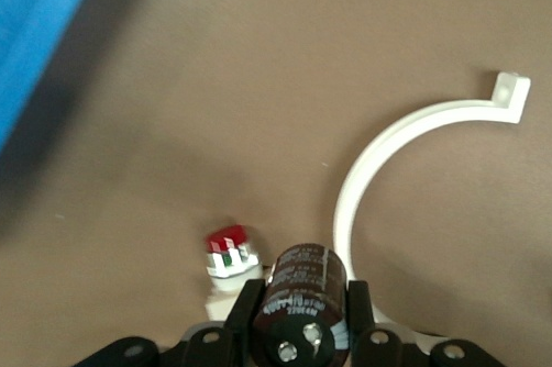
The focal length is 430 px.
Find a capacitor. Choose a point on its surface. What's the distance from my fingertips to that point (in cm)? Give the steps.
Where the fingertips would meet: at (305, 320), depth ≈ 16.4 cm
Capacitor: at (299, 307), depth ≈ 12.1 cm
Ahead = object depth − fingertip depth = 12.1 − 16.4 = -4.3 cm
Right of the fingertips ≈ 0.1 cm
Down from the fingertips ≈ -2.0 cm
Total distance = √(ahead² + right² + down²) = √((-4.3)² + 0.1² + (-2.0)²) = 4.7 cm
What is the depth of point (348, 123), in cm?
24.8
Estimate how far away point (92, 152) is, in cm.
24.1
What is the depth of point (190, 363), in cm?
10.4
